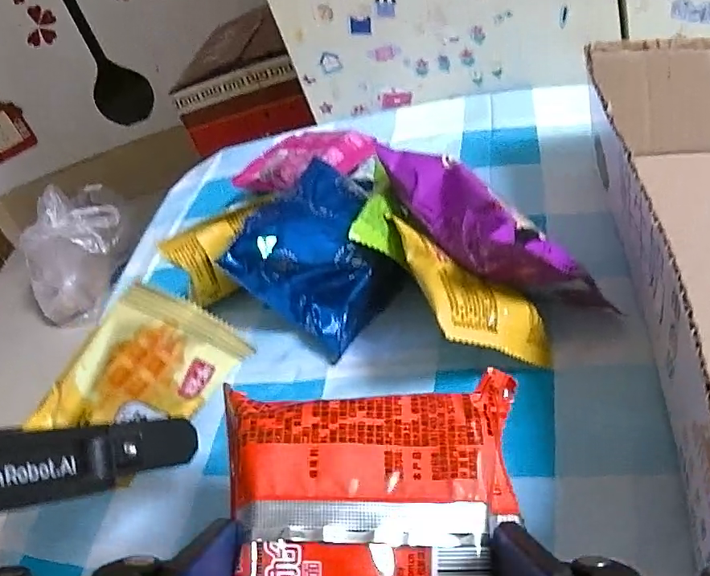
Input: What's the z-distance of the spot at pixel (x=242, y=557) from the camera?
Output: 125 millimetres
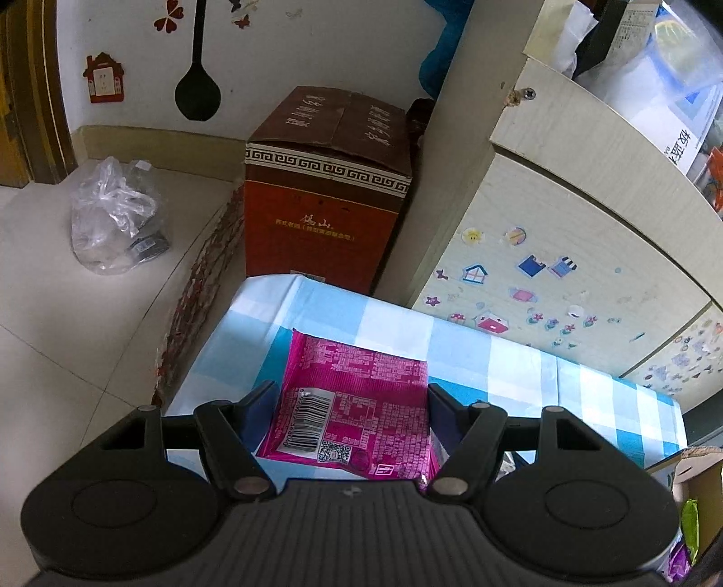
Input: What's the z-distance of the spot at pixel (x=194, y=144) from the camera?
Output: 682 millimetres
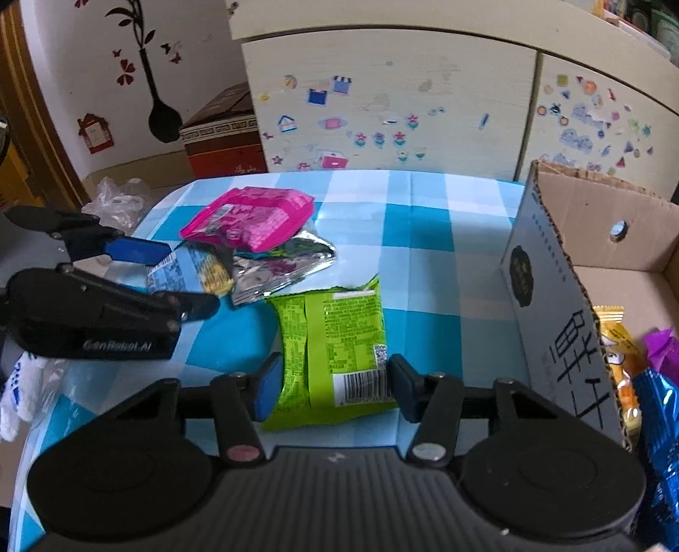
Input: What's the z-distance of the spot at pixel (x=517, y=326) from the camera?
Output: 172 millimetres
